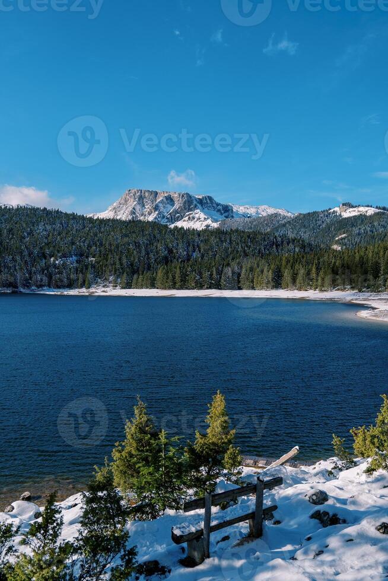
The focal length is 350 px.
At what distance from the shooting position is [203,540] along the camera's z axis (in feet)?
33.2

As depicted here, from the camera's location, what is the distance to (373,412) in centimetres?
3136

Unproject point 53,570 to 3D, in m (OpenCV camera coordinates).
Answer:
(-2.97, 5.90, 7.37)

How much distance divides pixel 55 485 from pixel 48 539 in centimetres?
1626

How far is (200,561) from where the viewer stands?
9992 mm

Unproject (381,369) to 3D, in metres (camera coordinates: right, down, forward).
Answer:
(24.22, 10.25, 45.16)

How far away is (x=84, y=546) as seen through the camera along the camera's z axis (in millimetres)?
8773

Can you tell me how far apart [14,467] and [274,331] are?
5800 cm

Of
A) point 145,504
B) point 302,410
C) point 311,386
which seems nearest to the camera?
point 145,504

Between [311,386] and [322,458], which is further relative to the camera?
[311,386]

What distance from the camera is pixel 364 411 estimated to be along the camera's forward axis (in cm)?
3173

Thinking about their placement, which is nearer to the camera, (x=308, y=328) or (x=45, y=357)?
(x=45, y=357)

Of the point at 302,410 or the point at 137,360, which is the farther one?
the point at 137,360

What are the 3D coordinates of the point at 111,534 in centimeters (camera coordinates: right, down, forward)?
(-220, 650, 929)

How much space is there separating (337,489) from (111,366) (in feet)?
121

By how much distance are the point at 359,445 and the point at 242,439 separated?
10876 millimetres

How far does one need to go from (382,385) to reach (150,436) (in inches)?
1279

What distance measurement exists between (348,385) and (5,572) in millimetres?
38151

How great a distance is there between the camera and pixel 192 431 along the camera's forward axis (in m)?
27.8

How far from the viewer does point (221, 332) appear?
73188 mm

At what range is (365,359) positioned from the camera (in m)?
50.3

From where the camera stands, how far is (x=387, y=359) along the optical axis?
50094mm

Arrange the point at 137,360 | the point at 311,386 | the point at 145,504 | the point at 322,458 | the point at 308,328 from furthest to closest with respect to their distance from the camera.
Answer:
the point at 308,328 → the point at 137,360 → the point at 311,386 → the point at 322,458 → the point at 145,504
